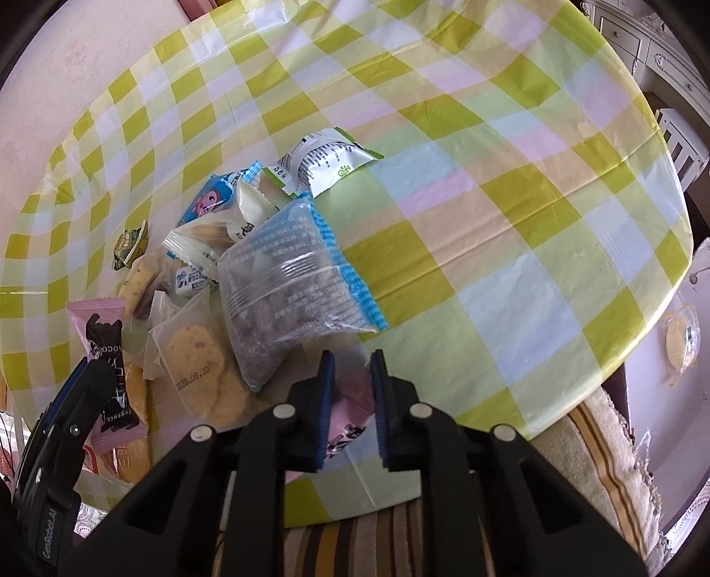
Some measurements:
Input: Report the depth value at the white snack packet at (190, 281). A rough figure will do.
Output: 168 millimetres
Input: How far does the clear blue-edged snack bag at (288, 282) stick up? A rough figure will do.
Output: 46 millimetres
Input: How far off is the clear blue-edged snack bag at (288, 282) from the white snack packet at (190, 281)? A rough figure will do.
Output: 100 millimetres
